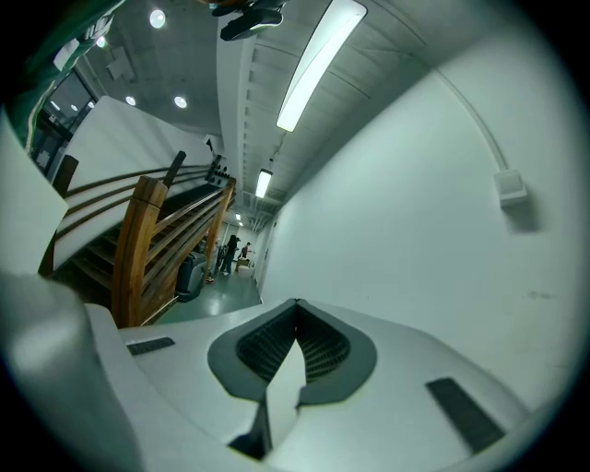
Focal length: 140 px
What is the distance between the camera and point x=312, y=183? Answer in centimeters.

around 167.0 cm

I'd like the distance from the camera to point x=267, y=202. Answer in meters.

around 3.525 m

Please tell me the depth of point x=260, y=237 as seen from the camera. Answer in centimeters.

around 381.5 cm

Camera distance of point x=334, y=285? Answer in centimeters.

around 77.9 cm

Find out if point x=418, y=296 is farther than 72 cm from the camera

no

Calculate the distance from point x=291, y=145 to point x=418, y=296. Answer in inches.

around 81.4 in

